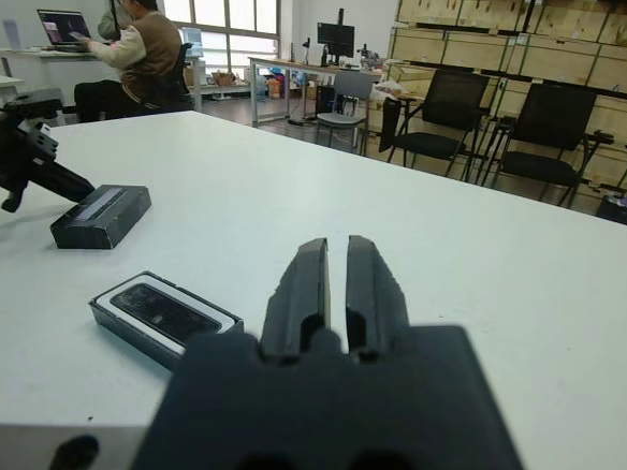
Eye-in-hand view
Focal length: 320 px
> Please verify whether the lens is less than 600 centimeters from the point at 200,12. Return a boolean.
true
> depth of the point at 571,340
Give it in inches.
10.6 inches.
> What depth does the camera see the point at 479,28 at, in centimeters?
Approximately 248.0 centimeters.
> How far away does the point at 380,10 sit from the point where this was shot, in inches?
141.8 inches.
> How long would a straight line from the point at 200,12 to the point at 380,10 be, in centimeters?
216.1 centimeters
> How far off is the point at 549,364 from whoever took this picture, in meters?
Around 0.244 meters.
